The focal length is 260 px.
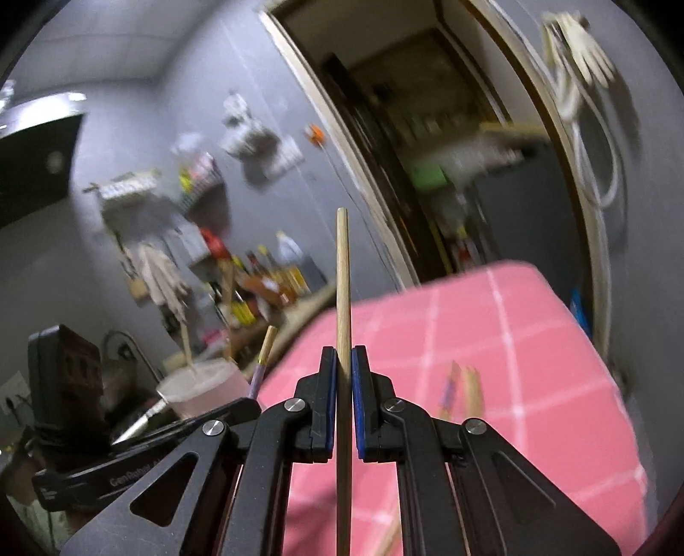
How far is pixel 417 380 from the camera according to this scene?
291mm

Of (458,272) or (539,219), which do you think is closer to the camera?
(539,219)

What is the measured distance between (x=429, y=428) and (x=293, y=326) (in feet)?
2.23

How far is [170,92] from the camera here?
2.994 ft

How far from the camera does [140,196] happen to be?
0.81 metres

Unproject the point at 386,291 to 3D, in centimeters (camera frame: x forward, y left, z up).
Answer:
(92.1, -16.6, -2.1)

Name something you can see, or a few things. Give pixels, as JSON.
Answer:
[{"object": "plain wooden chopstick", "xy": [342, 274]}]

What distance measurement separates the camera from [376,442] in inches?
2.72

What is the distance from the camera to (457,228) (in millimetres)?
1838

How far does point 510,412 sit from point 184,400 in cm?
33.7

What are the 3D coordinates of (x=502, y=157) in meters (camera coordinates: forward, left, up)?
(0.930, -0.751, 0.590)

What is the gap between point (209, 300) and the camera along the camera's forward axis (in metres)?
1.06

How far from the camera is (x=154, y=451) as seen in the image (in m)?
0.09

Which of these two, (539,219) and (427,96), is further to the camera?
(427,96)

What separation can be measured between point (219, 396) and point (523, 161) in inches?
50.45

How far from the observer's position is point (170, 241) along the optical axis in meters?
0.96

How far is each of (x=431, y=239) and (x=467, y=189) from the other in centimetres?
43.5

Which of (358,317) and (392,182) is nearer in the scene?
(358,317)
